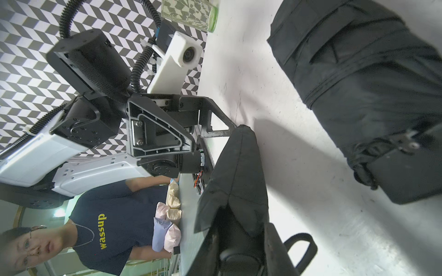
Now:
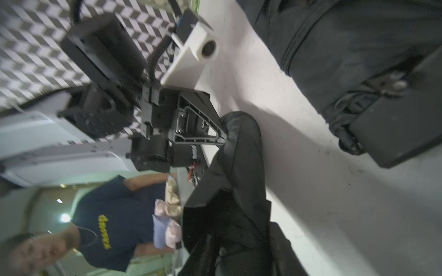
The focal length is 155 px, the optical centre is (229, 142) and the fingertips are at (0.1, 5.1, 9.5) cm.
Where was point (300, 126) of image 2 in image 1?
[320, 147]
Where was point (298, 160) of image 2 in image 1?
[313, 181]
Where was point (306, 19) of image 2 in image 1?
[334, 73]
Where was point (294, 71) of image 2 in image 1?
[317, 108]
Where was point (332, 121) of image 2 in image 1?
[352, 158]
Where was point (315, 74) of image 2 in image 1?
[339, 118]
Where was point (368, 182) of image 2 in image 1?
[379, 212]
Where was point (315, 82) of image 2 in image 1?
[338, 123]
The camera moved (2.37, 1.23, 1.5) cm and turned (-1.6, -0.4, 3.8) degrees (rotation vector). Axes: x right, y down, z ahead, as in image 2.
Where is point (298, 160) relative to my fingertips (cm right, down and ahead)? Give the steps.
Match in image 1: (313, 181)
Lens distortion: small
Without the rotation = (313, 181) rotated by (1.6, 0.4, -3.8) degrees = (316, 171)
Disparity in x = 316 - 298 = 18 px
Pixels from centre = 316 - 229 = 87 px
Depth = (focal length · move right - pixels from centre · move ahead) / disparity = (155 · 2.37 - 87 · 1.5) / 18 = (367.35 - 130.5) / 18 = 236.85 / 18 = 13.2 cm
Right of the camera ≈ 5.8 cm
Down from the camera ≈ 1.4 cm
Offset = (right, down, depth) - fingertips = (5.8, 1.4, 13.2) - (0.1, 5.1, 9.5) = (5.7, -3.7, 3.7) cm
Between the fingers? no
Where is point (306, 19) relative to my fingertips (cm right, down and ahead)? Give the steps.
Match in image 1: (334, 73)
Lens distortion: small
Without the rotation = (334, 73) rotated by (1.6, 0.4, -3.8) degrees = (332, 60)
Disparity in y = 60 - 19 = 41 px
Pixels from centre = 60 - 142 = -82 px
Depth = (focal length · move down - pixels from centre · move ahead) / disparity = (155 · 1.23 - (-82) · 1.5) / 41 = (190.65 - (-123)) / 41 = 313.65 / 41 = 7.6 cm
Right of the camera ≈ 3.8 cm
Down from the camera ≈ -5.8 cm
Offset = (right, down, depth) - fingertips = (3.8, -5.8, 7.6) - (0.1, 5.1, 9.5) = (3.7, -10.9, -1.9) cm
Between the fingers? no
